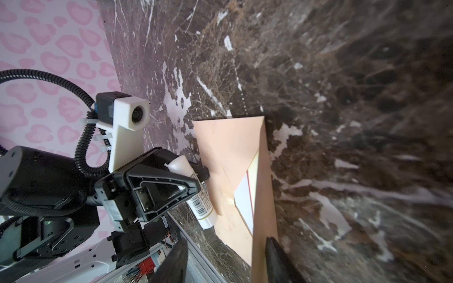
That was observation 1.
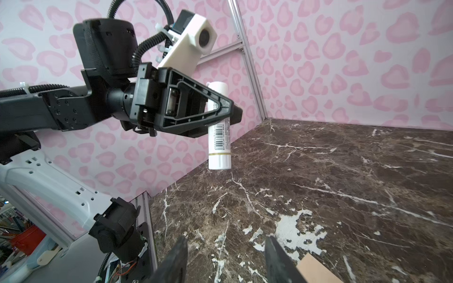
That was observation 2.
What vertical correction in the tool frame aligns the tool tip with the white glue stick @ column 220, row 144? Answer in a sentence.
The TCP, moving up or down in the tool frame to center on the white glue stick @ column 220, row 144, needs to go 1.0 centimeters up.

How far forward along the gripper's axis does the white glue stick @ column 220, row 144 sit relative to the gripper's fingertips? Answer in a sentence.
In the gripper's forward direction, the gap from the tips to the white glue stick @ column 220, row 144 measures 8.6 centimeters.

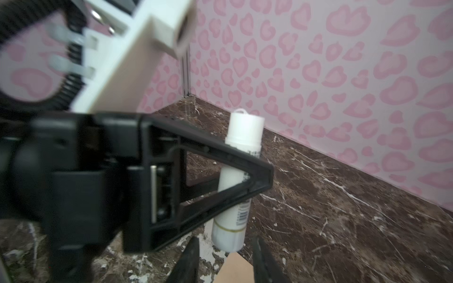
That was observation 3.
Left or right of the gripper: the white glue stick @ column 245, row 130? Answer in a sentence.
Relative to my fingers, the white glue stick @ column 245, row 130 is on my right.

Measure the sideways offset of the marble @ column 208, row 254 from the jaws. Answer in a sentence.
To be in line with the marble @ column 208, row 254, the fingertips should slide 3.1 centimeters left.

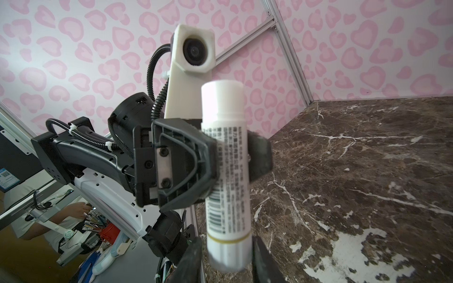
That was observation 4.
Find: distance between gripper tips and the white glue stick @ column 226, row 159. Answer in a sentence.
Measured from the fingertips, the white glue stick @ column 226, row 159 is 4.6 centimeters away.

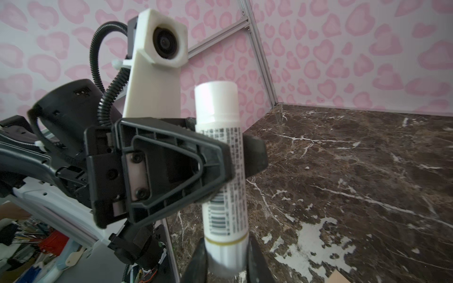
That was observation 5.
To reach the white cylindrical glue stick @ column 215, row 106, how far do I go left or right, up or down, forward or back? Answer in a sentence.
Expressed in the hand's own frame, the displacement to the white cylindrical glue stick @ column 215, row 106 is 0.4 centimeters left, 6.7 centimeters up and 1.5 centimeters forward.

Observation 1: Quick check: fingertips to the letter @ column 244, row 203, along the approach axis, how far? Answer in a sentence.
For the fingertips to be even with the letter @ column 244, row 203, the arm must advance 5.5 centimeters.

